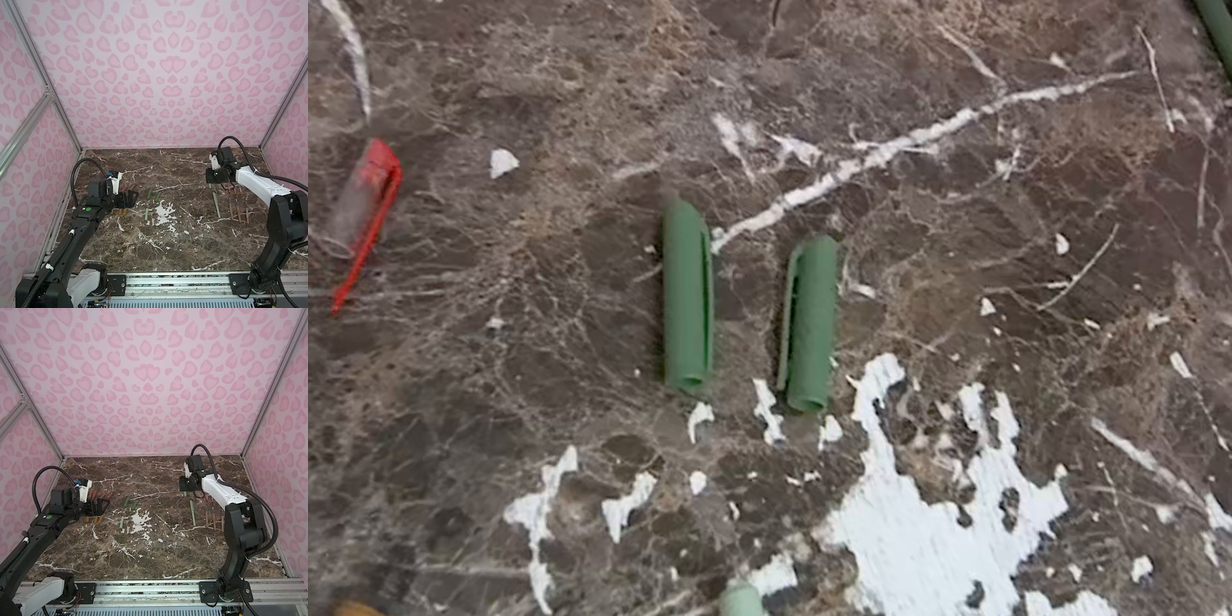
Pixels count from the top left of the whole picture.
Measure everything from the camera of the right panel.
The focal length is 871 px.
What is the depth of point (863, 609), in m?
0.278
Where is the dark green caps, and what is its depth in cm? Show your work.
Pixel: (687, 299)
Edges: (685, 201), (690, 395)
Size in pixels = sqrt((690 - 685)^2 + (395 - 201)^2) = 194 px
Actual size ≈ 6.1 cm
Depth = focal length * actual size / size in pixels = 871 * 6.1 / 194 = 27.4 cm
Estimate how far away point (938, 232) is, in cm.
34.3
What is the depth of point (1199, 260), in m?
0.391
